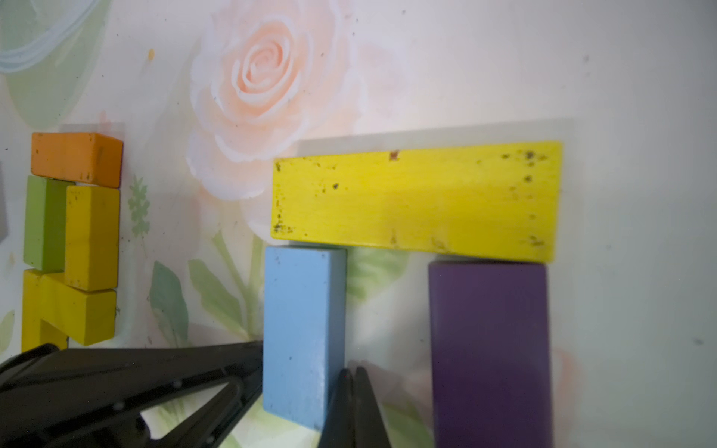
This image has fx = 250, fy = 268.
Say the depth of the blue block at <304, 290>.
It's about 0.090 m away.
